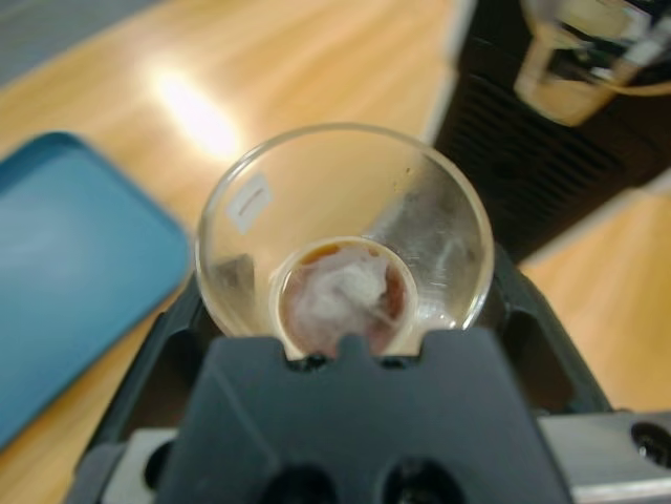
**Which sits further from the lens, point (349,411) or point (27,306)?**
point (27,306)

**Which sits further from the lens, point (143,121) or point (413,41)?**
point (413,41)

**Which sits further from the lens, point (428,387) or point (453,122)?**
point (453,122)

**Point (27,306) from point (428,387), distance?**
about 10.1 inches

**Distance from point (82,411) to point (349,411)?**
about 8.1 inches

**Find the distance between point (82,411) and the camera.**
about 6.9 inches

